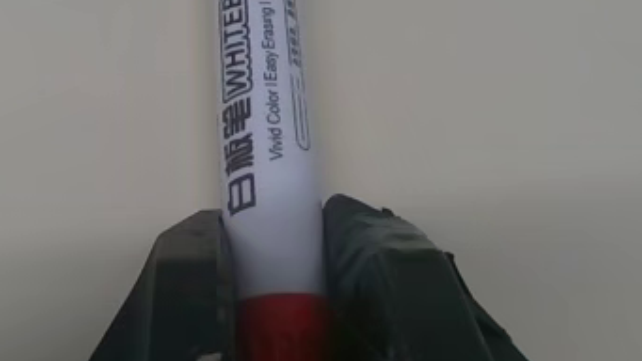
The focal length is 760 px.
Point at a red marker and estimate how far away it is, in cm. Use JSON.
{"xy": [268, 162], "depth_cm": 9.7}
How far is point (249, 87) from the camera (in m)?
0.103
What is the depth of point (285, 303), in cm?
8.9
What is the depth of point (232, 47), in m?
0.107
